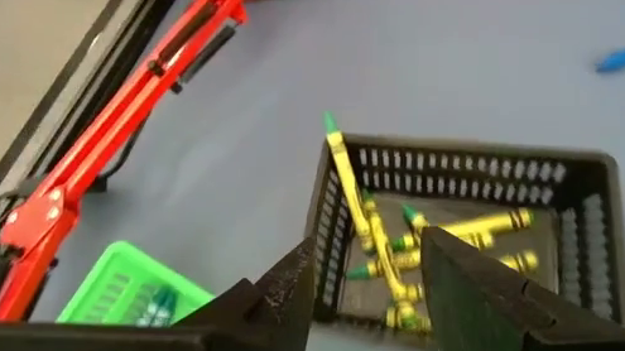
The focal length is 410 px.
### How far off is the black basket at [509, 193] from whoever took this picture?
0.247m

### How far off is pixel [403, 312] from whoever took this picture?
0.230m

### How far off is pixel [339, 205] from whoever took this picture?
0.254m

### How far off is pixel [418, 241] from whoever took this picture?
0.252m

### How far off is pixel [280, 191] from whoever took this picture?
0.297m

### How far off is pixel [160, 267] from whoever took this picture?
0.229m

